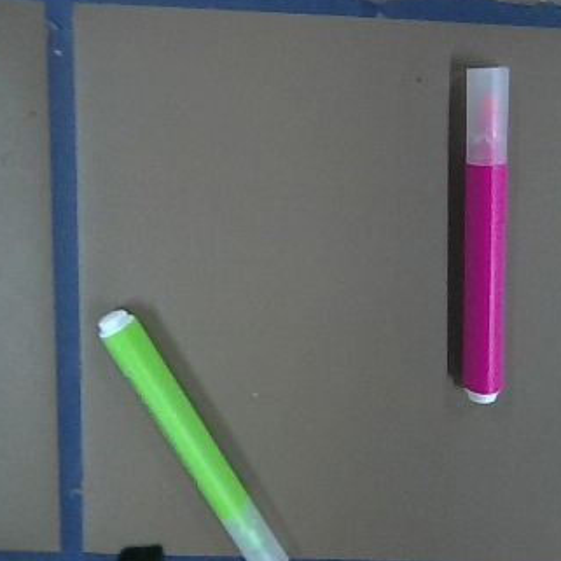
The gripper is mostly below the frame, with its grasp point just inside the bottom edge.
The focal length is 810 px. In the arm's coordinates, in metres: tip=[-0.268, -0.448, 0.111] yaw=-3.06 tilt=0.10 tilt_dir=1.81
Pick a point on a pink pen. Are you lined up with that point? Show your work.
Pink pen: at (486, 102)
Spot straight below the gripper: (369, 311)
Error right in the picture ≈ 0.048 m
Error up in the picture ≈ 0.084 m
Picture right, in the arm's axes = (cos(yaw), sin(yaw)) = (cos(-3.06), sin(-3.06)) = (-0.997, -0.082)
Picture up, in the arm's axes = (-sin(yaw), cos(yaw)) = (0.082, -0.997)
Move = error right × picture right + error up × picture up = 0.048 × (-0.997, -0.082) + 0.084 × (0.082, -0.997) = (-0.041, -0.088) m
Target = tip + move = (-0.268, -0.448) + (-0.041, -0.088) = (-0.309, -0.536) m
Length of the move = √((-0.041)² + (-0.088)²) = 0.097 m
Lined up (within 0.02 m)? 0.097 ≥ 0.02, so no
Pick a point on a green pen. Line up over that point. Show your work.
Green pen: at (128, 345)
Spot straight below the gripper: (369, 311)
Error right in the picture ≈ -0.098 m
Error up in the picture ≈ -0.009 m
Picture right, in the arm's axes = (cos(yaw), sin(yaw)) = (cos(-3.06), sin(-3.06)) = (-0.997, -0.082)
Picture up, in the arm's axes = (-sin(yaw), cos(yaw)) = (0.082, -0.997)
Move = error right × picture right + error up × picture up = -0.098 × (-0.997, -0.082) + (-0.009) × (0.082, -0.997) = (0.097, 0.017) m
Target = tip + move = (-0.268, -0.448) + (0.097, 0.017) = (-0.171, -0.431) m
Length of the move = √(0.097² + 0.017²) = 0.098 m
Lined up before moving (within 0.02 m)? 0.098 ≥ 0.02, so no
